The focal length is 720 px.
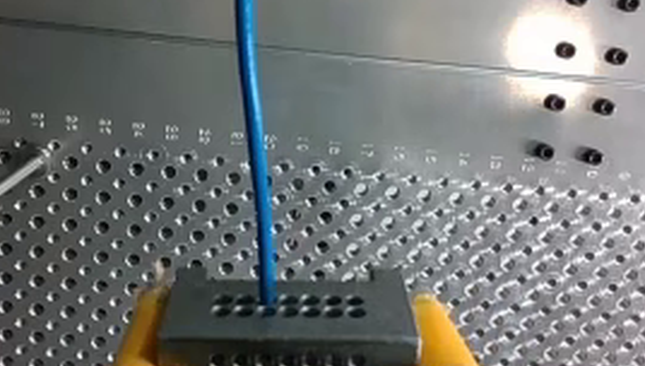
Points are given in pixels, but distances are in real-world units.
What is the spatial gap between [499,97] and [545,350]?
17.5 centimetres

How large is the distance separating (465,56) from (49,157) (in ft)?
0.843

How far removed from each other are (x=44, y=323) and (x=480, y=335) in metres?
0.288

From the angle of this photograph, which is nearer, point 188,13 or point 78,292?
point 188,13

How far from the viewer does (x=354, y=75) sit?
0.434 metres

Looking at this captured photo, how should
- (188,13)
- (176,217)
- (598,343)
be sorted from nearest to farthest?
(188,13)
(176,217)
(598,343)

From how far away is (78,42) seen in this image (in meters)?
0.419

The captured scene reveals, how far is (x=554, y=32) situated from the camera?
1.428ft

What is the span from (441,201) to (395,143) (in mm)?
48

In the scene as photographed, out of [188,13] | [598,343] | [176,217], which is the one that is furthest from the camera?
[598,343]

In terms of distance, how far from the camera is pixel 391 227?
461mm

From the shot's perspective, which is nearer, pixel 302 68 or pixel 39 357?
pixel 302 68

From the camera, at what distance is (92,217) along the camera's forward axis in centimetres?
44.7

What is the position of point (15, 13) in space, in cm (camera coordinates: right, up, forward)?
(-17.6, 9.7, 41.2)

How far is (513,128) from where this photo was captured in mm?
449

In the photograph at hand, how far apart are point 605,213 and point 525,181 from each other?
0.182 ft

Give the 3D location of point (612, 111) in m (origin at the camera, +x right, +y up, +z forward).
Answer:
(0.172, 0.042, 0.445)

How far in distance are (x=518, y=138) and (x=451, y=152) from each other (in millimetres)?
41

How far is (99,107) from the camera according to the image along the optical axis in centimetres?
42.9

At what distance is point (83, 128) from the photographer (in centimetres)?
43.2

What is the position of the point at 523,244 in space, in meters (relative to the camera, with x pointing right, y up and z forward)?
(0.128, -0.039, 0.469)

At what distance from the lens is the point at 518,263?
0.473 meters

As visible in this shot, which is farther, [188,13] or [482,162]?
[482,162]
